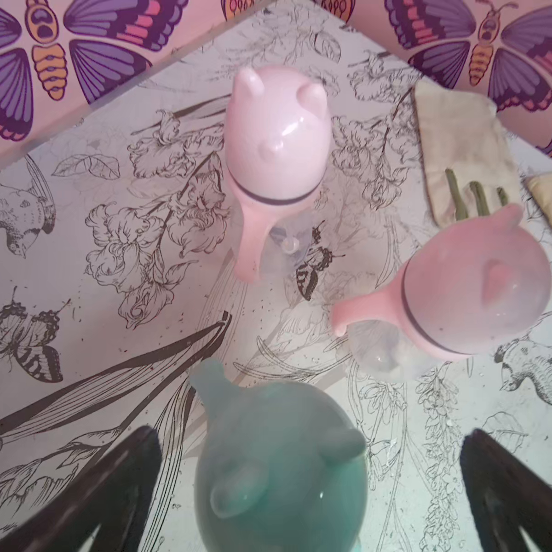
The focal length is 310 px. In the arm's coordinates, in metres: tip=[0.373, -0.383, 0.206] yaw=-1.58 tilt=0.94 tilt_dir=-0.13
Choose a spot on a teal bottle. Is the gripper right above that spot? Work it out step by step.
Teal bottle: pixel (277, 469)
Going straight down, the gripper lands at: (309, 445)
Gap right in the image ≈ -0.010 m
Gap up in the image ≈ -0.006 m
Image right, in the arm's axes = (cos(yaw), sin(yaw)) = (cos(-1.58), sin(-1.58)) = (-0.009, -1.000)
Image up, in the arm's axes = (-sin(yaw), cos(yaw)) = (1.000, -0.009)
Move = gap right × image right + gap up × image up = -0.010 × (-0.009, -1.000) + (-0.006) × (1.000, -0.009) = (-0.006, 0.010) m
Goal = tip + move = (0.373, -0.383) + (-0.006, 0.010) = (0.367, -0.373) m
Length of the move = √((-0.006)² + 0.010²) = 0.012 m
Lined up (within 0.02 m)? 0.012 < 0.02, so yes
